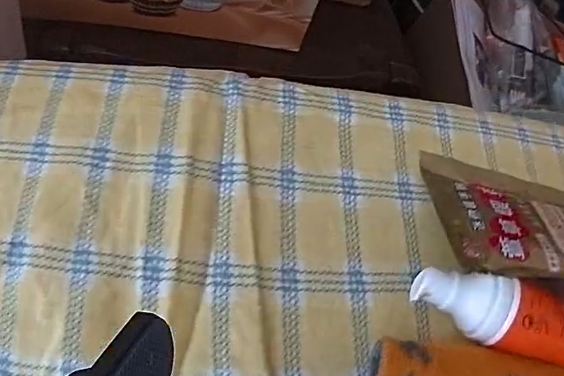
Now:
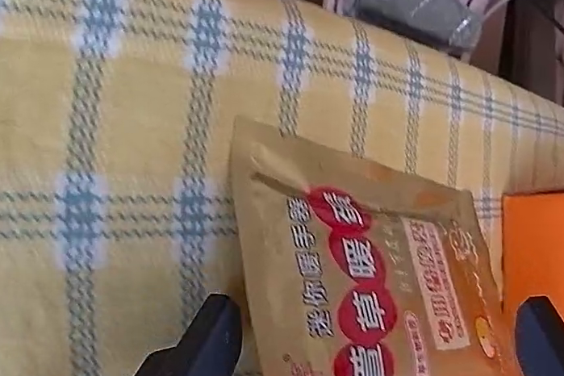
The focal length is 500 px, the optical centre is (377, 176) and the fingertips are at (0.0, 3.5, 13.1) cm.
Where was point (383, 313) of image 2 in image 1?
[519, 229]
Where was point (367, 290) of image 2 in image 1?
[508, 219]
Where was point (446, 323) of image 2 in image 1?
out of view
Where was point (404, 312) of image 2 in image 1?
[535, 233]
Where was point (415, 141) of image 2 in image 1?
[533, 165]
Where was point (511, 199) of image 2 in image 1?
out of view
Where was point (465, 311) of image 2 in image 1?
out of view
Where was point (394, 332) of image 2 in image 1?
[528, 238]
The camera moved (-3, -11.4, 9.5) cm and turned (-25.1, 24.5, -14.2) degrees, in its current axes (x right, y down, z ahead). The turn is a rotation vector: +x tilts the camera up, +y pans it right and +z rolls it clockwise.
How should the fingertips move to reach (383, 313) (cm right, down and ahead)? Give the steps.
Match in image 1: (519, 229)
Lens distortion: small
Corrected for the turn = (519, 229) rotated by (25.1, -24.5, 14.2) degrees = (312, 11)
Parallax in y = 11 - 313 = -302 px
Pixels from centre = 11 - 176 = -165 px
Depth = (focal length * move down - pixels from centre * move ahead) / parallax = (500 * (-11.4) - (-165) * 9.5) / (-302) = (-5700 - (-1567.5)) / (-302) = -4132.5 / (-302) = 13.7 cm
Right of the camera = (x - centre x) * depth / focal length = (383 - 377) * 13.7 / 500 = 0.2 cm
Down from the camera = (y - centre y) * depth / focal length = (313 - 176) * 13.7 / 500 = 3.8 cm
From the fingertips = (right, down, depth) - fingertips = (0.2, 3.8, 13.7) - (0.0, 3.5, 13.1) = (0.2, 0.3, 0.6) cm
Is that point where the fingertips would close? maybe
